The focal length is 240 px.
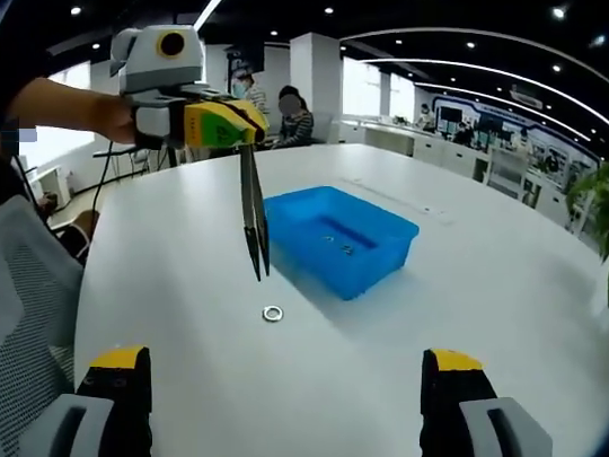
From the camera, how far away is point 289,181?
1.824ft

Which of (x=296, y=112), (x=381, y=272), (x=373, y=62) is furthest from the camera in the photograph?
(x=373, y=62)

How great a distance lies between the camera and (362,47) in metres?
4.049

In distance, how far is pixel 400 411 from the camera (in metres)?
0.121

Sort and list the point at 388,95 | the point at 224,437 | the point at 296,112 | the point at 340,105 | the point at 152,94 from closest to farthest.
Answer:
the point at 224,437, the point at 152,94, the point at 296,112, the point at 340,105, the point at 388,95

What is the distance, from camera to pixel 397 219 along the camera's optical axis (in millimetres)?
280

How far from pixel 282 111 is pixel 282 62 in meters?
3.025

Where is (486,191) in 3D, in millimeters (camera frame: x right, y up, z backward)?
(662, 147, -672)

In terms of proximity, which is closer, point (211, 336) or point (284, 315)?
point (211, 336)

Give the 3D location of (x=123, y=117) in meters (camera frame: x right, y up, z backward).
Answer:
(-0.169, 0.110, -0.160)

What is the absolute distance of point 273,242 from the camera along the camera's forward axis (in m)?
0.317

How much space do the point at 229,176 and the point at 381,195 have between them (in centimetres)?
38.2

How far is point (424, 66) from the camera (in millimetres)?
4251

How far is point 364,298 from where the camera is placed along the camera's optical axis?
0.227 m

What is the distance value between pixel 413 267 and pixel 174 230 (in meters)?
0.349

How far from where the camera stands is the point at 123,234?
32.2cm

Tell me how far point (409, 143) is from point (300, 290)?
11.473 ft

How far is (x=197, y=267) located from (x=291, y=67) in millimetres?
4942

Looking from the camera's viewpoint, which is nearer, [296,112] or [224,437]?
[224,437]

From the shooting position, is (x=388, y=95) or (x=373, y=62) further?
(x=388, y=95)

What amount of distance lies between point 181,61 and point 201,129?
106mm

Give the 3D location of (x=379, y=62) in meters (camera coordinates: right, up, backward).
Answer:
(1.943, 4.194, -4.730)

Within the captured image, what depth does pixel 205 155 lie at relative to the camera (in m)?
2.644
